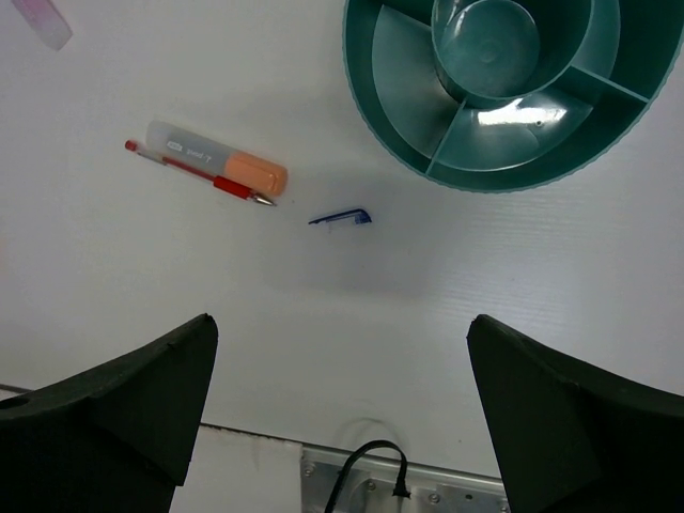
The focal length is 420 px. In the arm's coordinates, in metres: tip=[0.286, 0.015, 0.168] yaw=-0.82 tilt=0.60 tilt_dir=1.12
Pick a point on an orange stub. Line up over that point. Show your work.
Orange stub: pixel (264, 176)
Going straight down, the gripper lands at: (401, 219)
Offset right in the image ≈ -0.104 m
Offset up in the image ≈ 0.030 m
Image right, in the arm's axes = (cos(yaw), sin(yaw)) = (cos(-0.82), sin(-0.82)) = (0.682, -0.731)
Image up, in the arm's axes = (-sin(yaw), cos(yaw)) = (0.731, 0.682)
Move = offset right × image right + offset up × image up = -0.104 × (0.682, -0.731) + 0.030 × (0.731, 0.682) = (-0.049, 0.096) m
Target = tip + move = (0.286, 0.015) + (-0.049, 0.096) = (0.237, 0.111) m
Distance to move = √((-0.049)² + 0.096²) = 0.108 m
Lined up before the move (within 0.02 m)? 0.108 ≥ 0.02, so no
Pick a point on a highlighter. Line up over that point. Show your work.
Highlighter: pixel (217, 159)
Going straight down, the gripper lands at: (401, 219)
Offset right in the image ≈ -0.148 m
Offset up in the image ≈ 0.042 m
Image right, in the arm's axes = (cos(yaw), sin(yaw)) = (cos(-0.82), sin(-0.82)) = (0.682, -0.731)
Image up, in the arm's axes = (-sin(yaw), cos(yaw)) = (0.731, 0.682)
Move = offset right × image right + offset up × image up = -0.148 × (0.682, -0.731) + 0.042 × (0.731, 0.682) = (-0.070, 0.137) m
Target = tip + move = (0.286, 0.015) + (-0.070, 0.137) = (0.216, 0.152) m
Distance to move = √((-0.070)² + 0.137²) = 0.154 m
Lined up before the move (within 0.02 m)? 0.154 ≥ 0.02, so no
